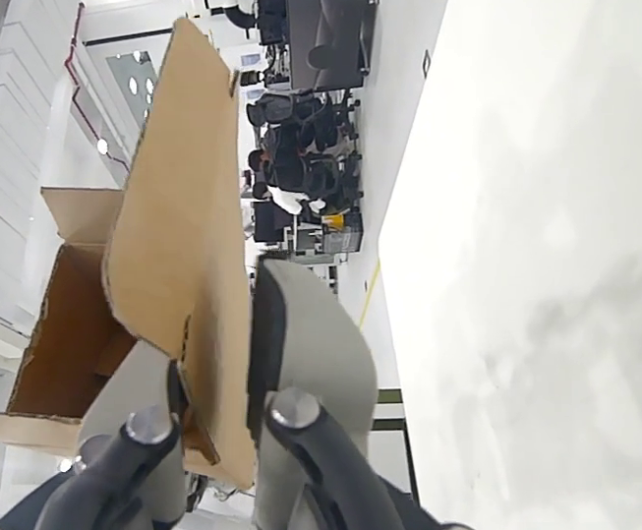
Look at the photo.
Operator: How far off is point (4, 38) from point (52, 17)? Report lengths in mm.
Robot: Roughly 704 mm
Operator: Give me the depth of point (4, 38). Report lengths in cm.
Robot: Roughly 418.4 cm
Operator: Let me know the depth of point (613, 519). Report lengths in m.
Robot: Roughly 0.231 m
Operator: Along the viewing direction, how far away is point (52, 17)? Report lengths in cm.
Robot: Roughly 469.3 cm
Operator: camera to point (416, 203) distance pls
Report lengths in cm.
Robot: Roughly 52.5 cm
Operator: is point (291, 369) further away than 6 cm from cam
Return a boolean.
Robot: True
